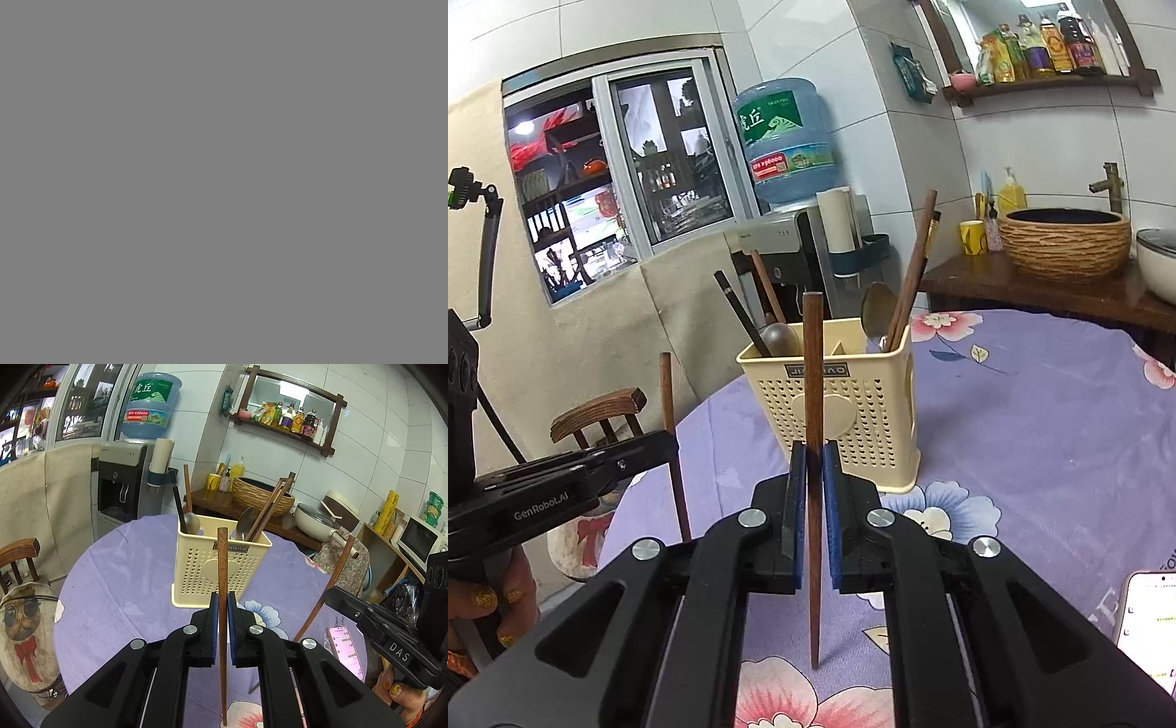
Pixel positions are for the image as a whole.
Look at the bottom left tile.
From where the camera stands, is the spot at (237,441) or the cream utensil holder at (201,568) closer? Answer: The cream utensil holder at (201,568).
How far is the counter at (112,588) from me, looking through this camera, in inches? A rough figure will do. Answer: Roughly 11 in.
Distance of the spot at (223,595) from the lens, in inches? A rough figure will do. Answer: Roughly 5 in.
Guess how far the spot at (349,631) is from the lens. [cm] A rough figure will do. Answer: Roughly 33 cm.
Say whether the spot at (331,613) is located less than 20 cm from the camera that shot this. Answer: No.
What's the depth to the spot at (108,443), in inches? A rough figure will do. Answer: Roughly 23 in.
